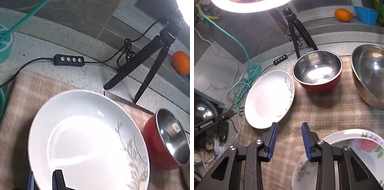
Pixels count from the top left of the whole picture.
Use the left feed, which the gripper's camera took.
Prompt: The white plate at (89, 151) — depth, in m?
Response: around 0.232 m

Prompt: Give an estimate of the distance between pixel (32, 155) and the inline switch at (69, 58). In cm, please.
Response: around 24.2 cm

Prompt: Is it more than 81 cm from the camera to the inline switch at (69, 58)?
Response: nope

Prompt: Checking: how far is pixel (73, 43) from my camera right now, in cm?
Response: around 39.6 cm

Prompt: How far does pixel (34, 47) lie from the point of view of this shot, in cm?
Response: around 34.9 cm

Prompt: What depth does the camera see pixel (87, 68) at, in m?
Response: around 0.395 m

